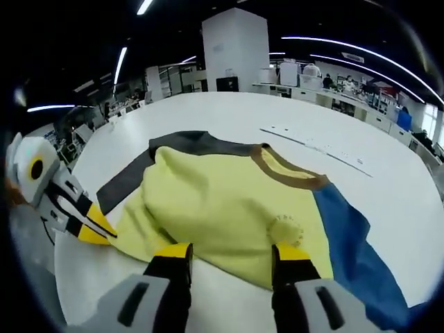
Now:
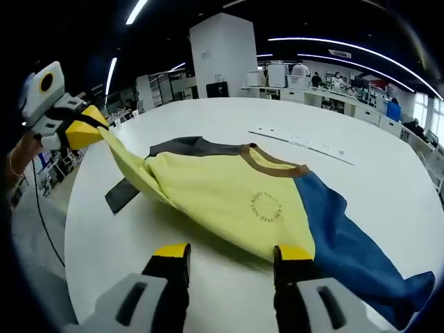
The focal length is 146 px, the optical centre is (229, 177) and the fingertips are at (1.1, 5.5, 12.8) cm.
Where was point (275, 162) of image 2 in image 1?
[291, 169]
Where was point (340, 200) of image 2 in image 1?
[363, 222]
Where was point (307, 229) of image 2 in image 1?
[327, 257]
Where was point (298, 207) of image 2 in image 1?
[318, 227]
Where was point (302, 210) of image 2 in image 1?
[322, 232]
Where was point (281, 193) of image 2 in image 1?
[298, 209]
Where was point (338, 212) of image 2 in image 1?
[361, 237]
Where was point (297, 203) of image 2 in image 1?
[317, 223]
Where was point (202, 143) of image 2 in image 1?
[207, 139]
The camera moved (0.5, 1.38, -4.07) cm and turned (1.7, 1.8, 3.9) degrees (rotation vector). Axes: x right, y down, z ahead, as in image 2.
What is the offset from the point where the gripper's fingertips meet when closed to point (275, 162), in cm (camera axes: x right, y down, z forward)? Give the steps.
In image 1: (291, 169)
Lens distortion: too large to triangulate
Estimated depth: about 25.9 cm
Right of the camera: about 8.6 cm
Down from the camera: about -2.8 cm
Offset = (right, down, depth) - fingertips = (8.6, -2.8, 25.9) - (1.1, 5.5, 12.8) = (7.5, -8.3, 13.1) cm
If I closed now, would that point be between the fingertips? no
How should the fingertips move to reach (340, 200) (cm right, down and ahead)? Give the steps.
In image 1: (363, 222)
Lens distortion: too large to triangulate
Estimated depth: about 16.0 cm
Right of the camera: about 15.6 cm
Down from the camera: about 3.3 cm
Offset = (right, down, depth) - fingertips = (15.6, 3.3, 16.0) - (1.1, 5.5, 12.8) = (14.5, -2.2, 3.2) cm
If I closed now, would that point be between the fingertips? no
